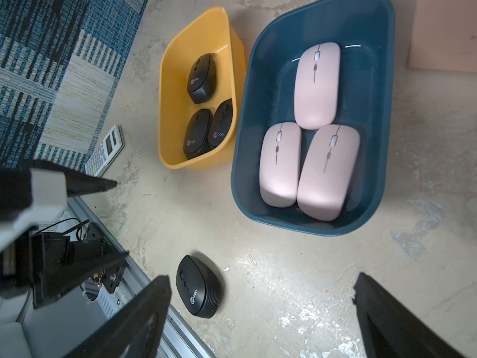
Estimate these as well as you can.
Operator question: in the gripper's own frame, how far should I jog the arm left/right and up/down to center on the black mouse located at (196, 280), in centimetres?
9.8cm to the left, 17.2cm down

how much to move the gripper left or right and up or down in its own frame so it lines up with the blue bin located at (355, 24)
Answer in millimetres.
108mm to the right, 133mm up

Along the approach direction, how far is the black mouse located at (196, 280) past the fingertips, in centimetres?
14.0cm

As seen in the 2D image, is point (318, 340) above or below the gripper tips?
below

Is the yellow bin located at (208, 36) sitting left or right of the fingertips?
left

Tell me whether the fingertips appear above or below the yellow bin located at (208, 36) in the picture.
below

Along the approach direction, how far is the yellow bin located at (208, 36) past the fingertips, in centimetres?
37.7cm

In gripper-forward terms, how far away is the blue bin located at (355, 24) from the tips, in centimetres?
22.4cm

